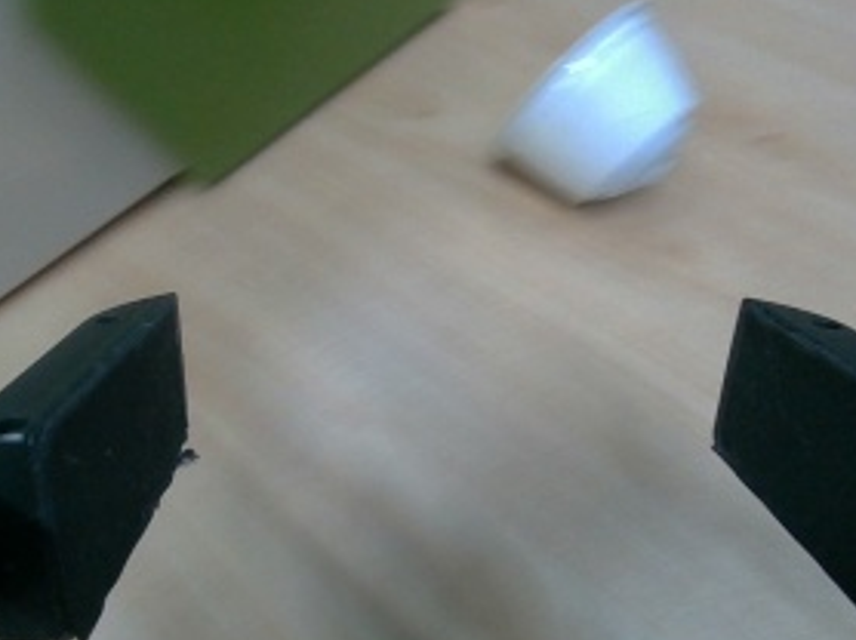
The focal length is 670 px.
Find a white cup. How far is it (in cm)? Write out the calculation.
Position in the image: (595, 130)
Edges: (554, 64), (671, 164)
Span in pixels = √((671 − 554)² + (164 − 64)²) = 154 px
Real span ≈ 4.1 cm
Depth = focal length × real span ÷ span in pixels = 670 × 4.1 ÷ 154 = 17.8 cm
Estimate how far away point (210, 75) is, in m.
0.160
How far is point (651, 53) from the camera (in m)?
0.166
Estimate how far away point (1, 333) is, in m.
0.154
